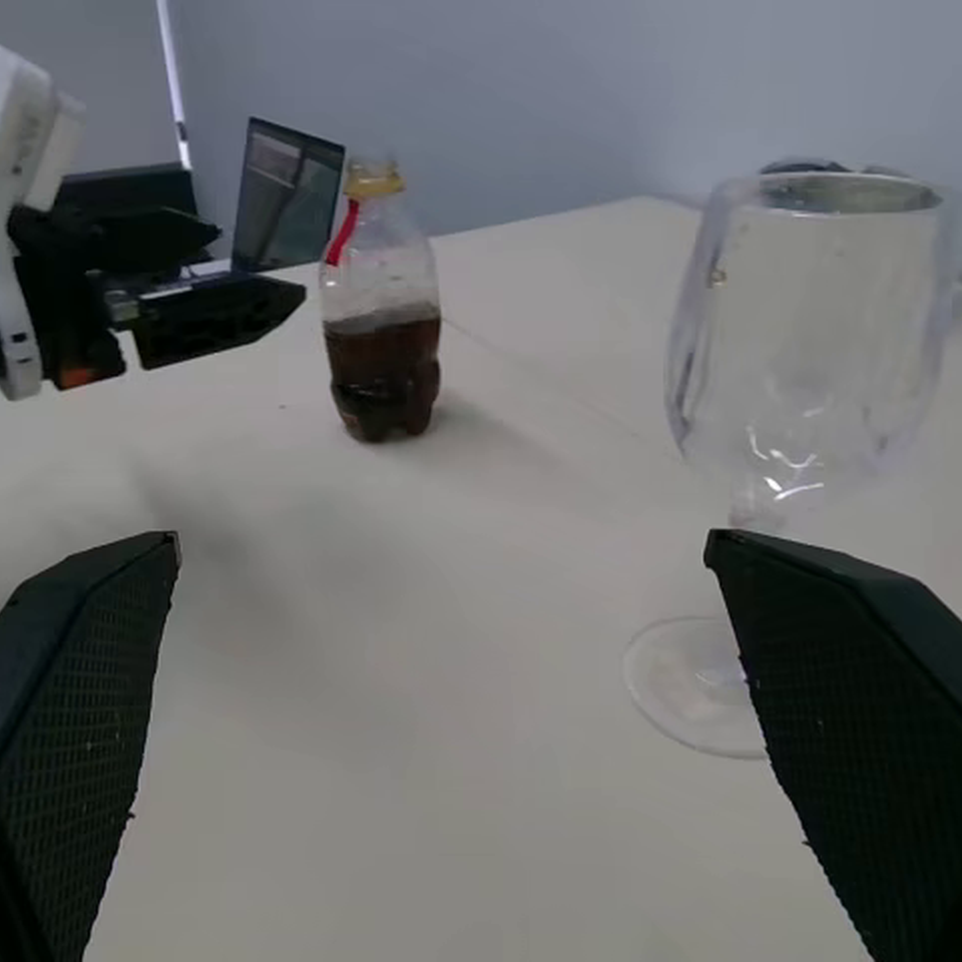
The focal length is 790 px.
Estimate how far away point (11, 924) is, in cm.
6.0
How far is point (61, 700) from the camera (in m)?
0.07
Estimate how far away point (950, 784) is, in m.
0.06
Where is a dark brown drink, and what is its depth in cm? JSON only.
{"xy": [385, 371], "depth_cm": 41.3}
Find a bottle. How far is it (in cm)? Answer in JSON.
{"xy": [381, 305], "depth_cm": 39.0}
